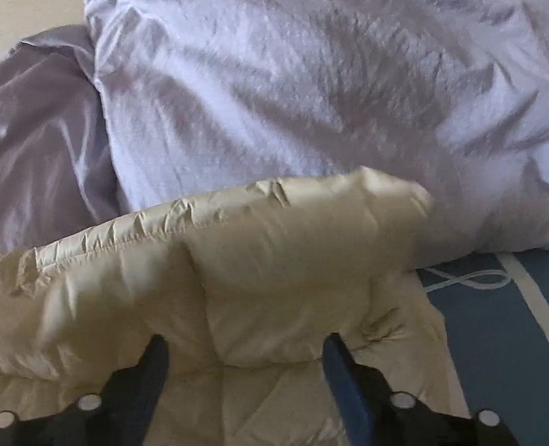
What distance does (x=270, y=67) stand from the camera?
20.2 centimetres

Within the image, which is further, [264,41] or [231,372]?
[264,41]

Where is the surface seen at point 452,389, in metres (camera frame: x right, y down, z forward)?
(0.124, 0.105, 0.164)

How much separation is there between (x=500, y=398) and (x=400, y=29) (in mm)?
274

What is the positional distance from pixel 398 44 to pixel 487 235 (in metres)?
0.176

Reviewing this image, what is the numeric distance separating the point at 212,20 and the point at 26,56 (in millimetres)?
242

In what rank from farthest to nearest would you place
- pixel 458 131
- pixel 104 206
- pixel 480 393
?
1. pixel 104 206
2. pixel 458 131
3. pixel 480 393

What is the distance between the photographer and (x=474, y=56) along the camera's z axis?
0.658 ft

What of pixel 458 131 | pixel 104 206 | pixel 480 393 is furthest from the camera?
pixel 104 206

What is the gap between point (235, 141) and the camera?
219mm

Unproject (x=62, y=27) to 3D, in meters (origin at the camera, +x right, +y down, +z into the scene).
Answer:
(-0.233, -0.241, 0.250)

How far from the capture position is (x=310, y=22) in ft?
0.616

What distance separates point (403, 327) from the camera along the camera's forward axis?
16.5cm

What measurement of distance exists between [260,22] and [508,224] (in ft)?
0.872

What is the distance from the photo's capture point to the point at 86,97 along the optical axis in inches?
11.18

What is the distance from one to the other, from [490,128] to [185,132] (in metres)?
0.256

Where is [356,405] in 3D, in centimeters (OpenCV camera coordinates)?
(2.4, 4.9, 7.3)

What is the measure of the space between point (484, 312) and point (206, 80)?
0.291 metres

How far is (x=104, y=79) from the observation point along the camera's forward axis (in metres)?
0.239

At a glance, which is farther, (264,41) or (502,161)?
(502,161)

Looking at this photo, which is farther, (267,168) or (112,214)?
(112,214)

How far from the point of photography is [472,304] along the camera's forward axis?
226mm

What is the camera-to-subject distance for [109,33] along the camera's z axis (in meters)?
0.240
